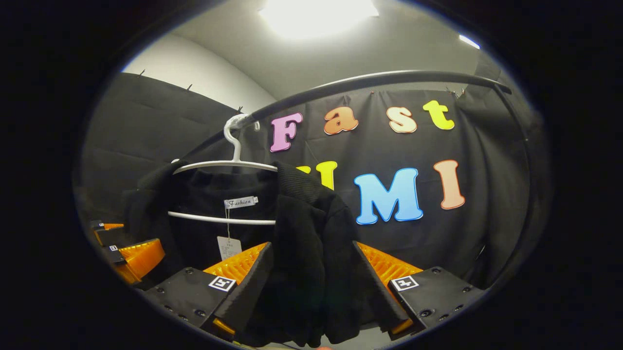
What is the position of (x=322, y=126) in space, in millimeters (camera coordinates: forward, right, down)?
(968, 61, -389)

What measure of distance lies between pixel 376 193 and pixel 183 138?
4.049 feet

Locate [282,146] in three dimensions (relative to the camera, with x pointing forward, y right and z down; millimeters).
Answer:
(1018, -209, -248)

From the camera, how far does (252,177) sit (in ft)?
0.801

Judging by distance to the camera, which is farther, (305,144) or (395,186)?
(305,144)

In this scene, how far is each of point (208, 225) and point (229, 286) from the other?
17.8cm

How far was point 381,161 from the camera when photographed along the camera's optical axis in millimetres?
767

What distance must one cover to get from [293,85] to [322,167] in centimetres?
220.2

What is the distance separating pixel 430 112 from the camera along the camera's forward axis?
69.9 cm

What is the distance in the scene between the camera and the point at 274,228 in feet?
0.670

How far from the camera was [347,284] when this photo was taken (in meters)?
0.201

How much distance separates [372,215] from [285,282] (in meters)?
0.619

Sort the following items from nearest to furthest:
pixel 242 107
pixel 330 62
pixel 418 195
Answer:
pixel 418 195 → pixel 242 107 → pixel 330 62

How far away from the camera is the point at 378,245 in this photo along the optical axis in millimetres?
658

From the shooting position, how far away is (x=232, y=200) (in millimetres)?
215

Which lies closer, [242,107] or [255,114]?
[255,114]

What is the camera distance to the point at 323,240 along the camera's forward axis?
0.718 feet

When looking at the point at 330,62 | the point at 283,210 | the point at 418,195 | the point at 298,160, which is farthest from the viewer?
the point at 330,62

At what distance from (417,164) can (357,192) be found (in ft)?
1.220

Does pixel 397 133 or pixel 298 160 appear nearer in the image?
pixel 397 133

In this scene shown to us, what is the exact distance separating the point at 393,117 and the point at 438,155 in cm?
37.4

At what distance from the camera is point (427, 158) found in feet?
2.178

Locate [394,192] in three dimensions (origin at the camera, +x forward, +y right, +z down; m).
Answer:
(0.701, 0.406, 0.078)
